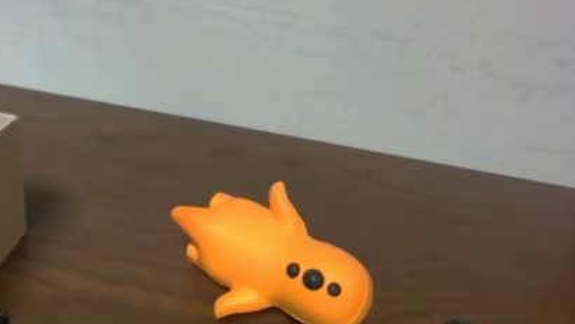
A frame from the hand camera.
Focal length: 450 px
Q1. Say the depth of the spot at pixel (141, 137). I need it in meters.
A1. 0.527 metres

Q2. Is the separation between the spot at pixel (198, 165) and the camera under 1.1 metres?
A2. Yes

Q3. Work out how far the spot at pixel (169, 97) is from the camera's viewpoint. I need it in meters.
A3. 0.598 metres

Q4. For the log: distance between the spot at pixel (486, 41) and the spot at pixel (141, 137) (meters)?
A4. 0.439 metres

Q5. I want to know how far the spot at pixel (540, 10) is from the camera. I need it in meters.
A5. 0.592 metres

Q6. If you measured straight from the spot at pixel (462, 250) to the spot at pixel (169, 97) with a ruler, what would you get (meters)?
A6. 0.395 metres

